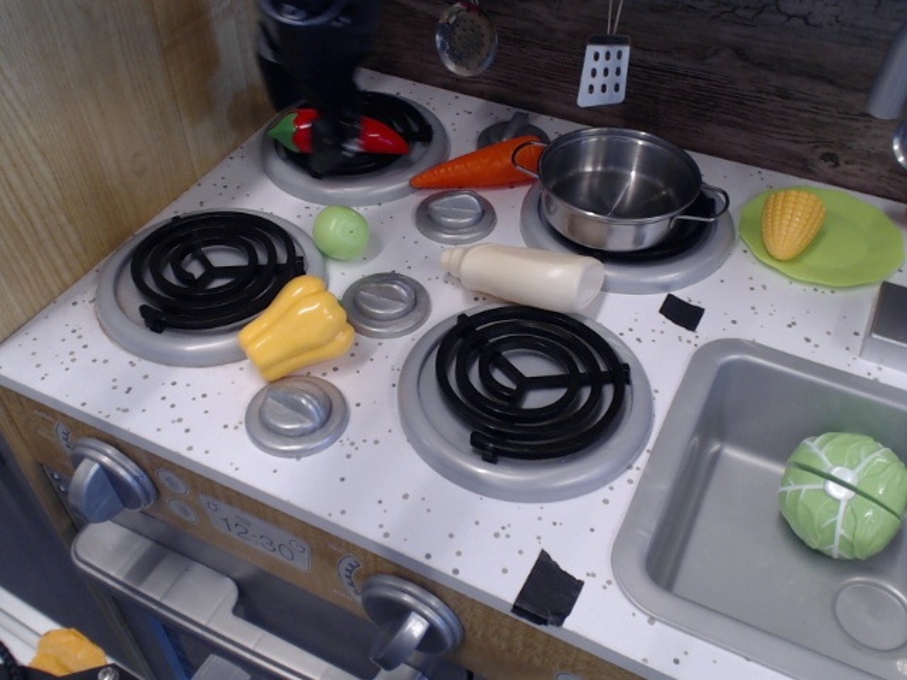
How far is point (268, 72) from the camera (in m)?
0.507
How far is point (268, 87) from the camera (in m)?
0.522
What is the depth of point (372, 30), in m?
0.465
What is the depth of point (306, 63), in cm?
45.6
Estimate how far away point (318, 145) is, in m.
0.490
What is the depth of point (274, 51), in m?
0.500
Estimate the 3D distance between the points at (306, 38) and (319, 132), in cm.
5.5
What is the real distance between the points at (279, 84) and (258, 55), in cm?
2.2
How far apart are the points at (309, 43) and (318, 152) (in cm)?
7.0
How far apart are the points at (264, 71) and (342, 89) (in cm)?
6.7
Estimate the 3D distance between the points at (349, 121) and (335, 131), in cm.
1.6
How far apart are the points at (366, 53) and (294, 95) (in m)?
0.080
